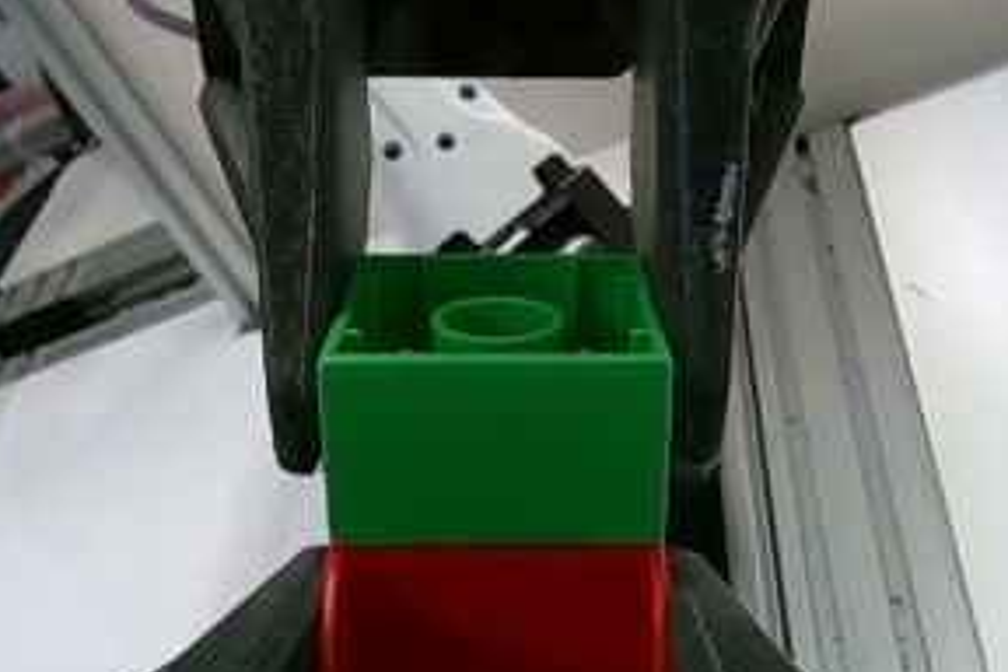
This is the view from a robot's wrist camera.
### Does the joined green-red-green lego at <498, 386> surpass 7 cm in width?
Nope.

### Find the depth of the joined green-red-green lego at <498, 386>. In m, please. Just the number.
0.123

